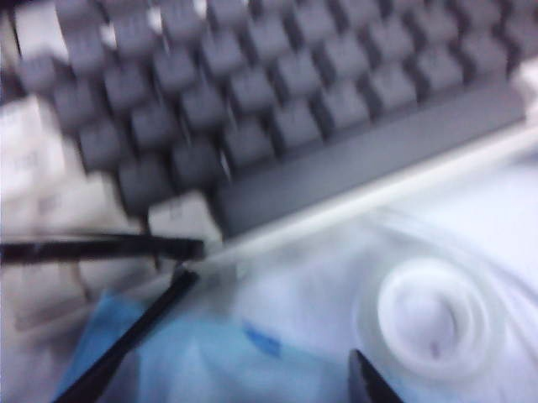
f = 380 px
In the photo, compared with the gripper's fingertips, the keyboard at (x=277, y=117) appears higher.
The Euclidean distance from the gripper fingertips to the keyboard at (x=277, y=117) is 8.0 centimetres.
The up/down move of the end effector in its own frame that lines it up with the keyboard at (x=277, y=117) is 4.0 centimetres up.
